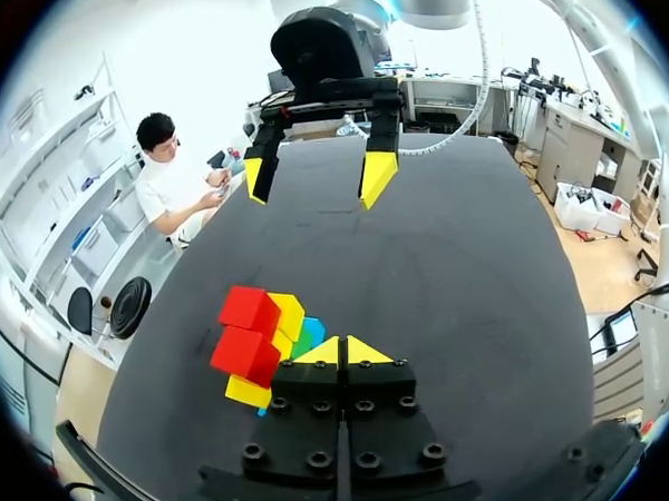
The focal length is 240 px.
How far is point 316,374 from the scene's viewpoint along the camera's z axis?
0.07 metres

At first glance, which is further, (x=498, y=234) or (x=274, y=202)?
(x=274, y=202)

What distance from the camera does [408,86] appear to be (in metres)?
1.89

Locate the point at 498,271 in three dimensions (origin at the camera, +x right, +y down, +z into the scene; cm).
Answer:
(20.9, 2.6, 24.5)

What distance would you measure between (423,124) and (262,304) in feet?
8.31

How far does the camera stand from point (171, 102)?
4.601 ft

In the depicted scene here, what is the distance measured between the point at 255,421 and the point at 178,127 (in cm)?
231.1

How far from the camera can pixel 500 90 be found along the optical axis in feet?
5.18

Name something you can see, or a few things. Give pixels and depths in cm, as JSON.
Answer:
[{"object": "red cubes", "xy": [248, 334], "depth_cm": 13.2}]

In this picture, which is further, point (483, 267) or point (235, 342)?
point (483, 267)

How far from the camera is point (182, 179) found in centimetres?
112.7

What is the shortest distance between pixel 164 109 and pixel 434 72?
2642 millimetres

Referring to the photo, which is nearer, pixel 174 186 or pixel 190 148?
pixel 174 186

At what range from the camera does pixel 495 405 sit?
0.14m

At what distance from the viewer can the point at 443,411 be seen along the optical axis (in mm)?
161

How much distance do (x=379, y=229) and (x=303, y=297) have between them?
0.486 feet

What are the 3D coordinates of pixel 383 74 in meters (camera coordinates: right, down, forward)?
(0.539, -2.034, 2.098)

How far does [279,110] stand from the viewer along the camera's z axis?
18.7 cm
